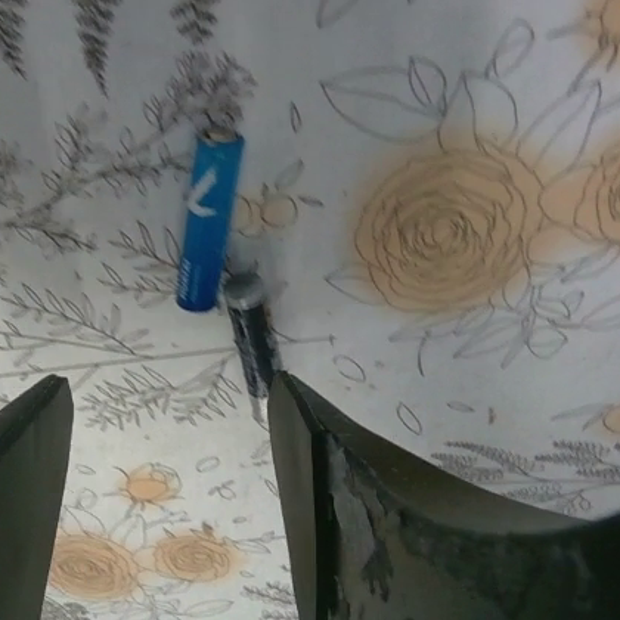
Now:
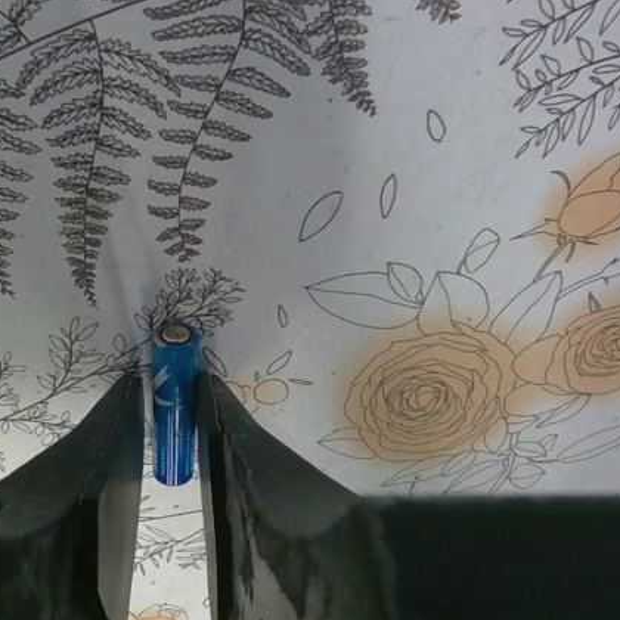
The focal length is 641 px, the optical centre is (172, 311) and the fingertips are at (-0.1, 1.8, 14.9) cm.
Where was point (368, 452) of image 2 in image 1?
[378, 297]
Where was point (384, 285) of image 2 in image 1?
[405, 87]
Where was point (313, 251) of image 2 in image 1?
[331, 39]
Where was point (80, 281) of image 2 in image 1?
[90, 61]
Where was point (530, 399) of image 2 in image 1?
[557, 244]
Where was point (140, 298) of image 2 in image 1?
[150, 86]
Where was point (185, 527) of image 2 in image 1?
[183, 372]
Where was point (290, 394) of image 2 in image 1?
[298, 217]
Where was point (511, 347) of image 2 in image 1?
[539, 176]
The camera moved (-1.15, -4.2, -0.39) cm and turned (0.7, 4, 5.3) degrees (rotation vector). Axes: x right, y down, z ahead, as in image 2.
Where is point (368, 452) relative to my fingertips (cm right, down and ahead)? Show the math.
Match in image 1: (378, 297)
Lens distortion: small
Corrected for the turn = (378, 297) rotated by (-0.7, -4, -5.3) degrees = (328, 288)
Shift in y = 288 - 452 = -164 px
Pixels from centre = 288 - 311 = -23 px
Depth = (focal length * move down - pixels from centre * move ahead) / shift = (641 * (-4.2) - (-23) * (-0.39)) / (-164) = (-2692.2 - 8.97) / (-164) = -2701.17 / (-164) = 16.5 cm
Right of the camera = (x - centre x) * depth / focal length = (368 - 172) * 16.5 / 641 = 5.0 cm
Down from the camera = (y - centre y) * depth / focal length = (452 - 311) * 16.5 / 641 = 3.6 cm
Offset = (right, down, depth) - fingertips = (5.0, 3.6, 16.5) - (-0.1, 1.8, 14.9) = (5.1, 1.8, 1.6) cm
Between the fingers? no
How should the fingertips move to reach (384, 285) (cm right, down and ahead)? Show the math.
Match in image 1: (405, 87)
Lens distortion: small
Corrected for the turn = (405, 87) rotated by (-0.7, -4, -5.3) degrees = (334, 82)
Shift in y = 82 - 285 = -203 px
Pixels from centre = 82 - 311 = -229 px
Depth = (focal length * move down - pixels from centre * move ahead) / shift = (641 * (-4.2) - (-229) * (-0.39)) / (-203) = (-2692.2 - 89.31) / (-203) = -2781.51 / (-203) = 13.7 cm
Right of the camera = (x - centre x) * depth / focal length = (384 - 172) * 13.7 / 641 = 4.5 cm
Down from the camera = (y - centre y) * depth / focal length = (285 - 311) * 13.7 / 641 = -0.6 cm
Offset = (right, down, depth) - fingertips = (4.5, -0.6, 13.7) - (-0.1, 1.8, 14.9) = (4.6, -2.4, -1.2) cm
Between the fingers? no
